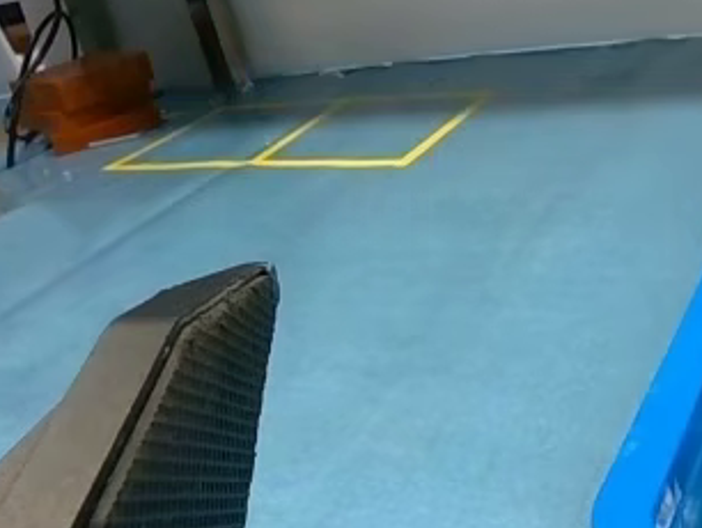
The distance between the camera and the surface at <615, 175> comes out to 48.7 cm.
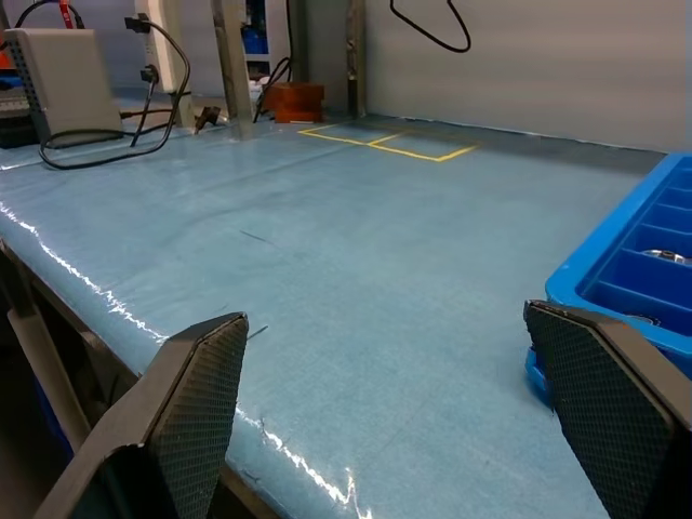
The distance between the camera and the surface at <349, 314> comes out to 28.4 cm.
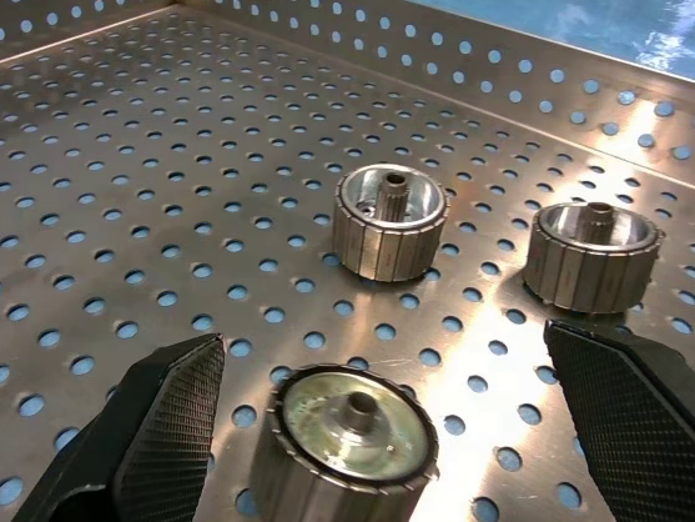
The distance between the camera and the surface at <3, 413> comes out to 12.8 cm.
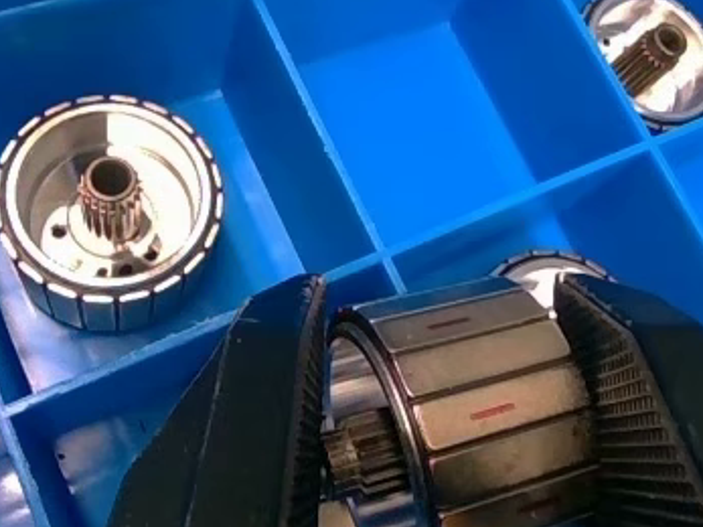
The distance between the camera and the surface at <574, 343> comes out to 9.0 cm.
